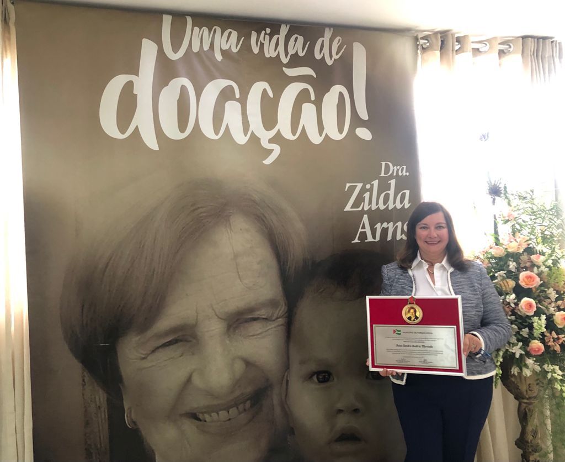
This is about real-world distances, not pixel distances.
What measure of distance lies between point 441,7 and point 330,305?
163 centimetres

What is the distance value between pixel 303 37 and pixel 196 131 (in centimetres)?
77

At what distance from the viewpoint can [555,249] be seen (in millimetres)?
2299

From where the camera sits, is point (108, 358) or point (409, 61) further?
point (409, 61)

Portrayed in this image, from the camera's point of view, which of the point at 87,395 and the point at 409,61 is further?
the point at 409,61

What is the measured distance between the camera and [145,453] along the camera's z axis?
7.42 feet

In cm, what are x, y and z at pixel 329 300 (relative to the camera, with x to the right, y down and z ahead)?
(25, 36, 251)

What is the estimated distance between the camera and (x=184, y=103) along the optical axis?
7.80 feet

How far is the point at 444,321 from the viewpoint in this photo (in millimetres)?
1922

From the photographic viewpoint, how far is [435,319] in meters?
1.94

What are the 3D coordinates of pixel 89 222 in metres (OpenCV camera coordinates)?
(-0.90, -0.04, 2.24)

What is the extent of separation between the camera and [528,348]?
7.05ft

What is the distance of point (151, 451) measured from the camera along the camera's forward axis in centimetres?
227

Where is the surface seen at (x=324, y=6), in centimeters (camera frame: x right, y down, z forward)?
(21, -113, 243)

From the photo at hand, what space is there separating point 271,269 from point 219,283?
0.27 metres

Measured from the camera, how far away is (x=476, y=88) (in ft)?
9.21

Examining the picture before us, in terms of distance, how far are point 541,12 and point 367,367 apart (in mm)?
2102

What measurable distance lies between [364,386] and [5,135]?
6.95ft

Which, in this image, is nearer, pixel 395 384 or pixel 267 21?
pixel 395 384

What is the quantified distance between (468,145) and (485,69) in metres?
0.49

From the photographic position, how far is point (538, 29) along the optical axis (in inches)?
109
